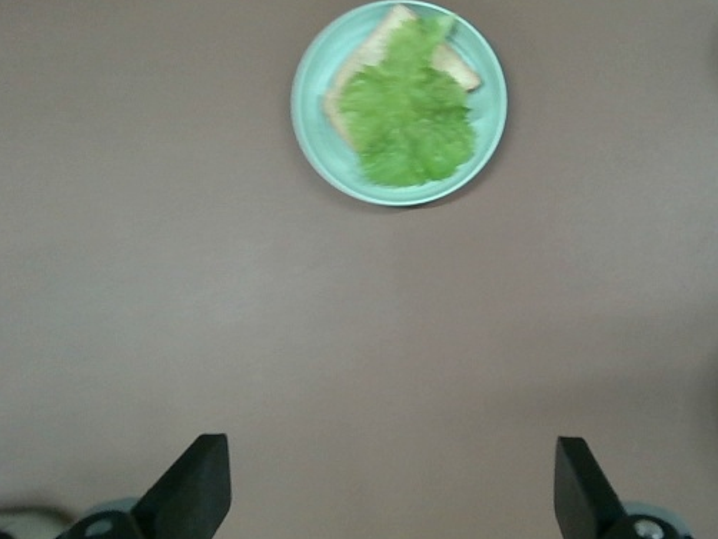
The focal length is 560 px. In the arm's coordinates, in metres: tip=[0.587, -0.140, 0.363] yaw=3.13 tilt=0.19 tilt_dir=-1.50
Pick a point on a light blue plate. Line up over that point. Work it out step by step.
Light blue plate: pixel (328, 153)
Going straight down, the gripper lands at: (423, 367)
Error right in the picture ≈ -0.084 m
Error up in the picture ≈ 0.200 m
Picture right, in the arm's axes = (cos(yaw), sin(yaw)) = (cos(3.13), sin(3.13)) = (-1.000, 0.012)
Picture up, in the arm's axes = (-sin(yaw), cos(yaw)) = (-0.012, -1.000)
Move = error right · picture right + error up · picture up = -0.084 · (-1.000, 0.012) + 0.200 · (-0.012, -1.000) = (0.082, -0.201) m
Target = tip + move = (0.587, -0.140) + (0.082, -0.201) = (0.669, -0.341) m
Length of the move = √(0.082² + (-0.201)²) = 0.217 m
Lined up already (within 0.02 m)? 0.217 ≥ 0.02, so no
